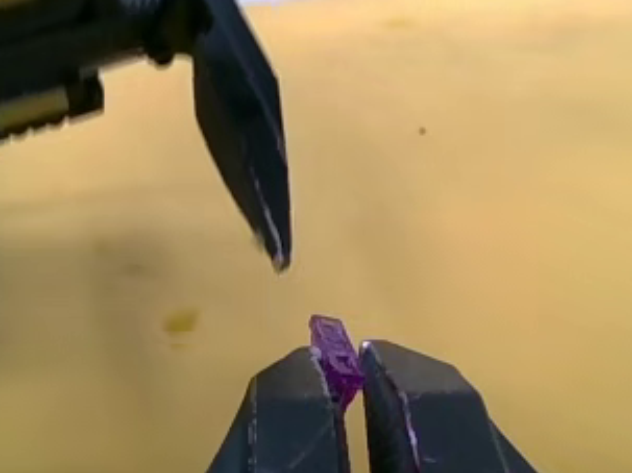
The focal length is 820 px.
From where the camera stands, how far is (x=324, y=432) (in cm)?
7.3

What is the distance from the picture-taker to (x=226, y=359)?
0.698 feet

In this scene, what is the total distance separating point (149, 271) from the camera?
24.7 cm

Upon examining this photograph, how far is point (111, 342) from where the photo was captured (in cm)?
21.9

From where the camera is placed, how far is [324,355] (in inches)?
3.92

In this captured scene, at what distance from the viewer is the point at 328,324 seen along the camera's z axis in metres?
0.114

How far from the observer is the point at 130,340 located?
21.9 centimetres

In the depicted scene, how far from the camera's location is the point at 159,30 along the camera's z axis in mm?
195

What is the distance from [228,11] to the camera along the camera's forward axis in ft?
0.603

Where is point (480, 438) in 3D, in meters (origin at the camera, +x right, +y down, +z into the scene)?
(0.015, 0.018, 0.074)
